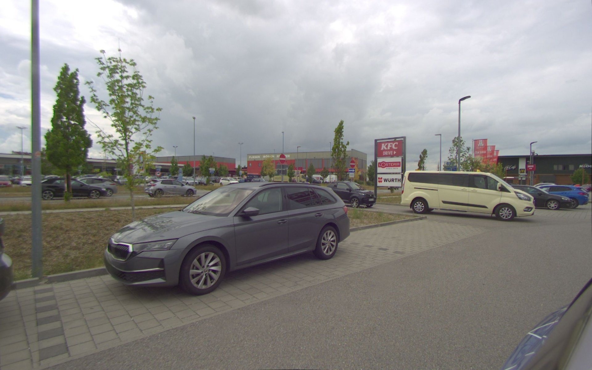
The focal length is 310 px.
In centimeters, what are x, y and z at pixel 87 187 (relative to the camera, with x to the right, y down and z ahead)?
(-1408, 38, 2109)

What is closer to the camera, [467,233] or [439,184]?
[467,233]

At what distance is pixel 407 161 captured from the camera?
20967 millimetres

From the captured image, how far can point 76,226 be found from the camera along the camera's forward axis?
10797 mm

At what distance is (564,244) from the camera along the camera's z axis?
753 cm

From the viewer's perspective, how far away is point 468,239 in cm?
800

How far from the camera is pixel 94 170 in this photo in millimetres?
9300

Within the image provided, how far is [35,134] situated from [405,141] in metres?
20.2

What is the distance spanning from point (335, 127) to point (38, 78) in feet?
84.8

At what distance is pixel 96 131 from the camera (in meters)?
9.66

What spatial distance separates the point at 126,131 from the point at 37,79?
425 cm

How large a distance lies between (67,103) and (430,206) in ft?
58.7

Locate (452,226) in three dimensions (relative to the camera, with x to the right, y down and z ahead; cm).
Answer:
(543, 146, 1036)

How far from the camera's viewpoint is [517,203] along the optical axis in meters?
12.1

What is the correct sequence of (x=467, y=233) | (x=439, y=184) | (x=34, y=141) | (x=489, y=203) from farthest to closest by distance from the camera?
1. (x=439, y=184)
2. (x=489, y=203)
3. (x=467, y=233)
4. (x=34, y=141)

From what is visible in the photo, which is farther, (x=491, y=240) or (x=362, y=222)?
(x=362, y=222)

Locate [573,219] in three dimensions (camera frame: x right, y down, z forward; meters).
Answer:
(11.66, 1.53, 12.69)

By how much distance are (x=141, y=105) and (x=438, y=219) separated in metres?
11.5

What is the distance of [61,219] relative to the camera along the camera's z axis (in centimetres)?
1089

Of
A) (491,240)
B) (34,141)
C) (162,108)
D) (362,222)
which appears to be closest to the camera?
(34,141)

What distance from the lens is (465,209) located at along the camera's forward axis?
13243mm

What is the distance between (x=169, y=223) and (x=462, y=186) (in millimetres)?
12954

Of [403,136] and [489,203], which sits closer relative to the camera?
[489,203]
